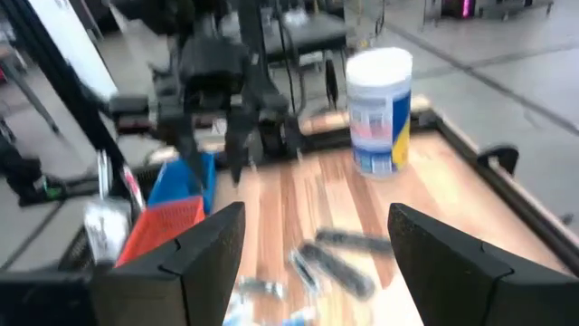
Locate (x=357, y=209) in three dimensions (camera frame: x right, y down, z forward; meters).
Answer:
(0.118, 0.079, 0.507)

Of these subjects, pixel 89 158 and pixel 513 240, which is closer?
pixel 513 240

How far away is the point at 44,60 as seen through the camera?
521mm

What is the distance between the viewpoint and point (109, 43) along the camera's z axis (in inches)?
201.26

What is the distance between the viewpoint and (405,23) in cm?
439.6

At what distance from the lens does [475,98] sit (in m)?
2.352

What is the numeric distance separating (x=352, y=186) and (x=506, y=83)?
2644mm

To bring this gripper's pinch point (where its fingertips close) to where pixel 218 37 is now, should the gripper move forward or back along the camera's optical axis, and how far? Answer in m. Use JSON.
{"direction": "forward", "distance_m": 0.156}

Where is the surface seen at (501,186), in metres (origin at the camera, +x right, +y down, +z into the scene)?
(0.343, 0.037, 0.469)

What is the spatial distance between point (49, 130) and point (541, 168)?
4.647 m

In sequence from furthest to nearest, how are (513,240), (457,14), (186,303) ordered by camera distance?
(457,14)
(513,240)
(186,303)

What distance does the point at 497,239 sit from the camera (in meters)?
0.408

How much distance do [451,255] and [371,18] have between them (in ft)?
17.614

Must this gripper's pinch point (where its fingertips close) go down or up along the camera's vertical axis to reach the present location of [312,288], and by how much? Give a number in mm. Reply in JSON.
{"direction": "down", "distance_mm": 153}

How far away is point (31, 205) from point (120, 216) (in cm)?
40.2

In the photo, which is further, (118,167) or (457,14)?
(457,14)

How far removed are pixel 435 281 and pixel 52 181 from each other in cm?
90.8

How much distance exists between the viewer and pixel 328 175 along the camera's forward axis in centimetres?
59.9

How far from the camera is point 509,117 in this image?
6.750 ft

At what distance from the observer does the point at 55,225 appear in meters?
1.985

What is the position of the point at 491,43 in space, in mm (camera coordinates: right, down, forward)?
(2235, -1334, 3208)

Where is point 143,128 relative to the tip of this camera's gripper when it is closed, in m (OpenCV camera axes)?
(-0.160, -0.055, 0.189)

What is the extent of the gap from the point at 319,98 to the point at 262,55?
2.319 meters

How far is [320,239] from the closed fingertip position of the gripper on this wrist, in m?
0.376

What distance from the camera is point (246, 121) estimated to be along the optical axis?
0.312 meters

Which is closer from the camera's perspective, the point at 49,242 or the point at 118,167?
the point at 118,167

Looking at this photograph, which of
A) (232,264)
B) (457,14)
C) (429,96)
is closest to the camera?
(232,264)
